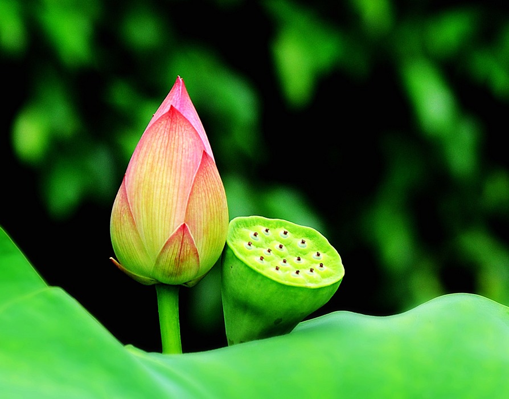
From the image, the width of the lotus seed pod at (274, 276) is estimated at 7 centimeters.
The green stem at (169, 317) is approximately 1 centimeter in width.
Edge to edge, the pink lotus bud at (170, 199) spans 6 centimeters.
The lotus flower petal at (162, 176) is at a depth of 54 centimeters.
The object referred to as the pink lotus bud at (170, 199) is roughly 11 centimeters long.
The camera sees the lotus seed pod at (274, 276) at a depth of 56 centimeters.
